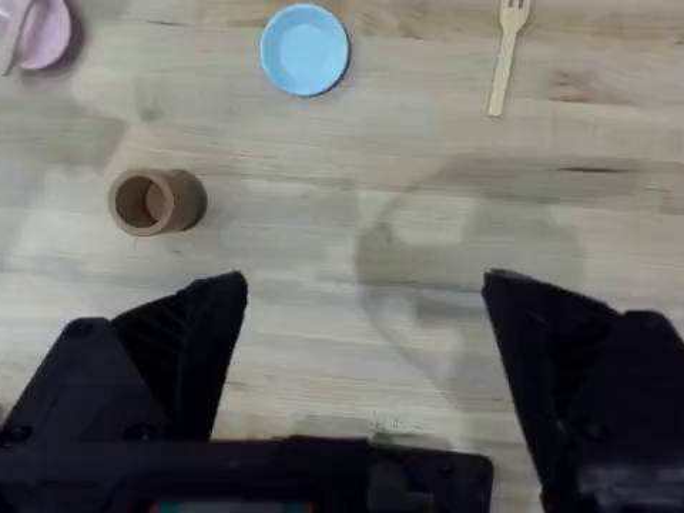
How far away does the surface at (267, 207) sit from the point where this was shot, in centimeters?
49
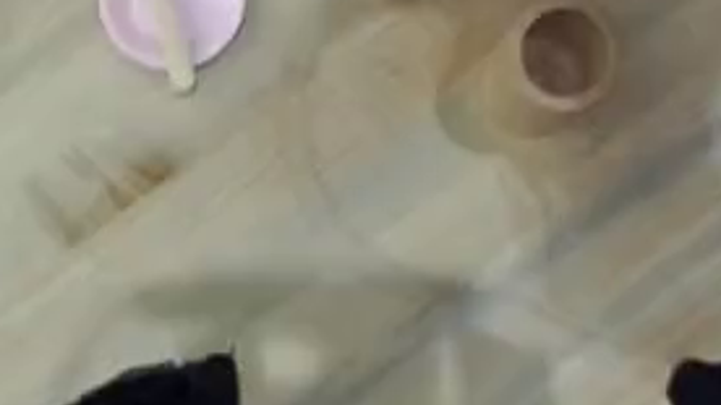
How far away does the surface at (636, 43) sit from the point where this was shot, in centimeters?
56
